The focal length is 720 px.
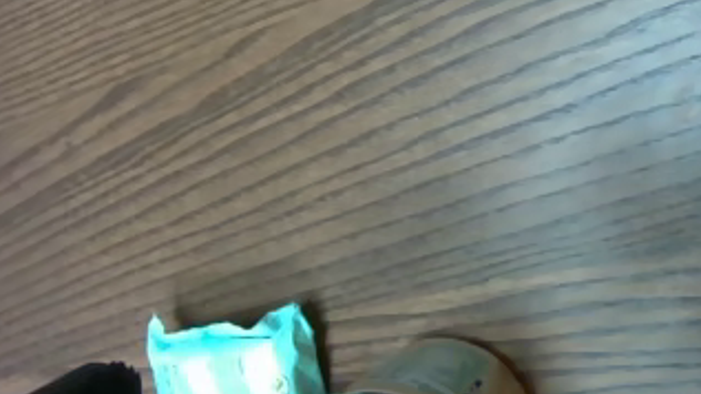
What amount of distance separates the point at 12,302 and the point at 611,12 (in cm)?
32.3

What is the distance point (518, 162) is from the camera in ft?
0.827

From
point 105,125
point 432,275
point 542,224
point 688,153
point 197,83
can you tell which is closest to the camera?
point 688,153

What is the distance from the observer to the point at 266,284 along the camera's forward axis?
315mm

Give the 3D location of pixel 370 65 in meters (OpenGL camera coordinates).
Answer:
(0.008, 0.051, -0.277)

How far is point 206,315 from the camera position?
33.4cm

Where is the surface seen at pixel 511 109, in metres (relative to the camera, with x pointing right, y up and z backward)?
(0.058, 0.031, -0.251)

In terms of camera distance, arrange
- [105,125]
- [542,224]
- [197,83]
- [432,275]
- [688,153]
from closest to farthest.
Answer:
[688,153], [542,224], [432,275], [197,83], [105,125]

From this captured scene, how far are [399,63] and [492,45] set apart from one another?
0.038 metres

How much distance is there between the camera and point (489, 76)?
254 millimetres

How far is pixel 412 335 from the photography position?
28.3 centimetres

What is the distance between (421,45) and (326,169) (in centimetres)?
6.4

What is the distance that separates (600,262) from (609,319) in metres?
0.020

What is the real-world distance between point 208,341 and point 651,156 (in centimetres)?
18.3

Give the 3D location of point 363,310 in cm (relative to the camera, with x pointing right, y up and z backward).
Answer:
(0.7, -4.5, -29.3)

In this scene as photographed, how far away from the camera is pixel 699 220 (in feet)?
0.731

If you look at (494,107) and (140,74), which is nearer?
(494,107)

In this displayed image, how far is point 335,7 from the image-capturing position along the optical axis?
282mm

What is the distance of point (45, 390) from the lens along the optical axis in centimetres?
9.1

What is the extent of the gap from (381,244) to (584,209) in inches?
3.23

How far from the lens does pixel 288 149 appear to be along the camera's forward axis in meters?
0.301

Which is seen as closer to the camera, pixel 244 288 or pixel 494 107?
pixel 494 107

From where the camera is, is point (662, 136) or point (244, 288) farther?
point (244, 288)
